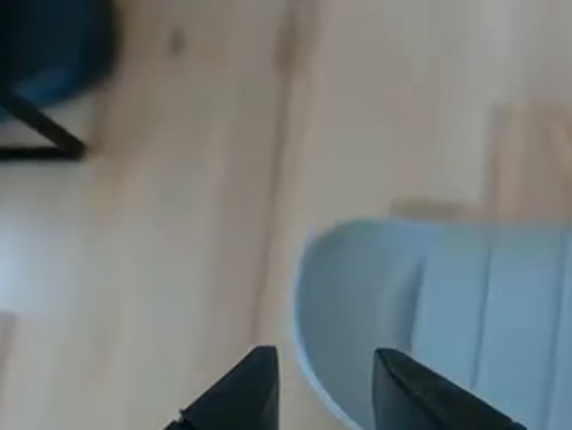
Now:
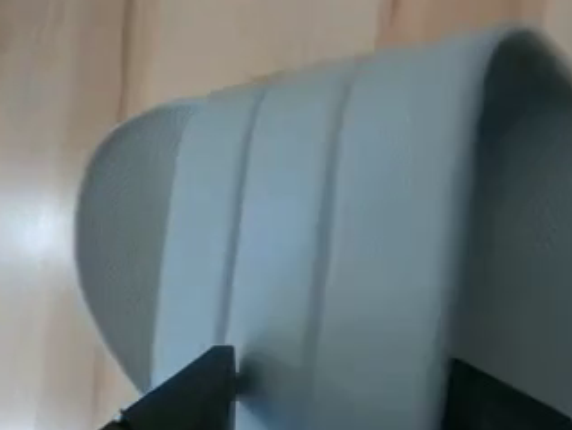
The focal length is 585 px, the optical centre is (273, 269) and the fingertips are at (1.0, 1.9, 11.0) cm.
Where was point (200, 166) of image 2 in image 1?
[449, 282]
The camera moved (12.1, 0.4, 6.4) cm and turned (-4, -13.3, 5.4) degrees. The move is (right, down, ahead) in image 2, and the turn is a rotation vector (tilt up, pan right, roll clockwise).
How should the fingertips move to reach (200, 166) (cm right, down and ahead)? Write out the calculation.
Match in image 1: (449, 282)
Lens distortion: small
With the camera's turn undone = (449, 282) rotated by (4, 13.3, -5.4) degrees = (610, 215)
Disparity in x = 610 - 200 = 410 px
Pixels from centre = 610 - 273 = 337 px
Depth = (focal length * move right - pixels from centre * move ahead) / disparity = (585 * 12.1 - 337 * 6.4) / 410 = (7078.5 - 2156.8) / 410 = 4921.7 / 410 = 12.0 cm
Right of the camera = (x - centre x) * depth / focal length = (200 - 273) * 12.0 / 585 = -1.5 cm
Down from the camera = (y - centre y) * depth / focal length = (166 - 269) * 12.0 / 585 = -2.1 cm
From the fingertips = (right, down, depth) - fingertips = (-1.5, -2.1, 12.0) - (1.0, 1.9, 11.0) = (-2.5, -4.0, 1.0) cm
Between the fingers? no
